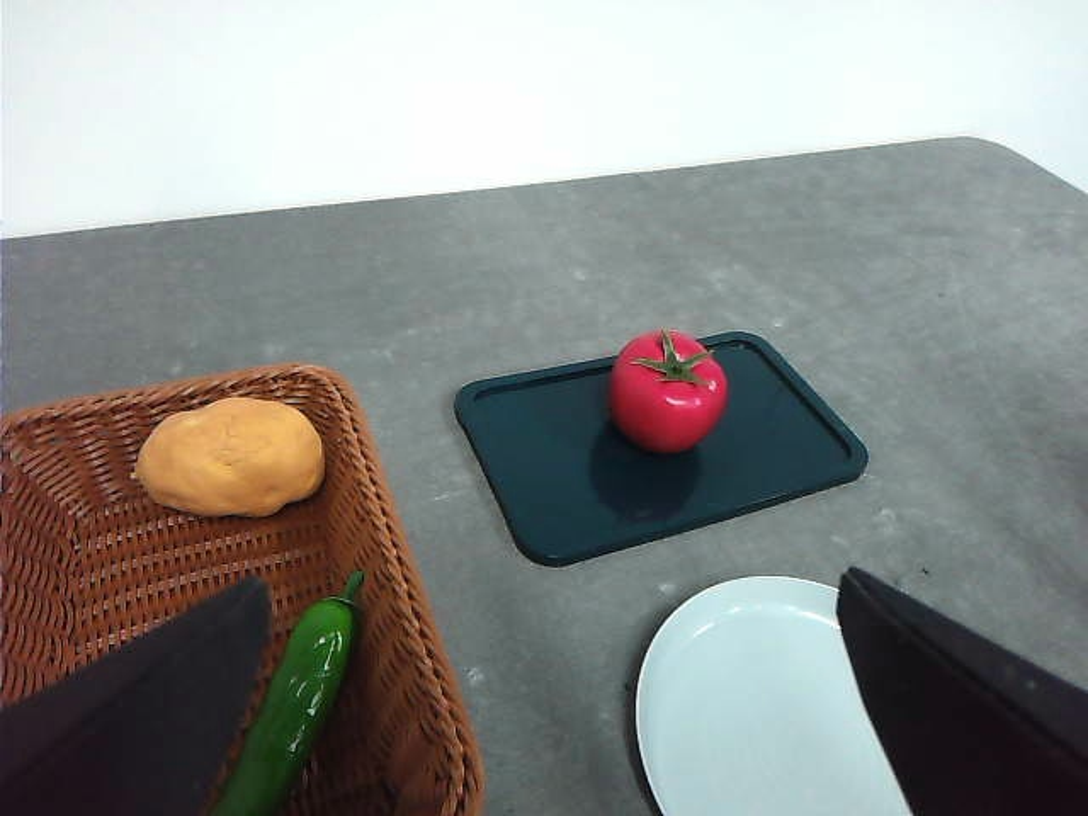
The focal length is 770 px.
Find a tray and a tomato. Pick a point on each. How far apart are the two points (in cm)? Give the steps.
Tray: pixel (765, 449), depth ≈ 54.9 cm
Tomato: pixel (667, 388), depth ≈ 49.6 cm
Offset across the image ≈ 8.8 cm
Depth offset = 54.9 − 49.6 = 5.3 cm
Total distance = √(offset across the image² + depth offset²) = √(8.8² + 5.3²) = 10.3 cm
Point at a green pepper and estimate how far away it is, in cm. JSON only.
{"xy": [301, 697], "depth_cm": 34.5}
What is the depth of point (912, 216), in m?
0.86
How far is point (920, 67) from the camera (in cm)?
93.5
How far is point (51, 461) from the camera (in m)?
0.42
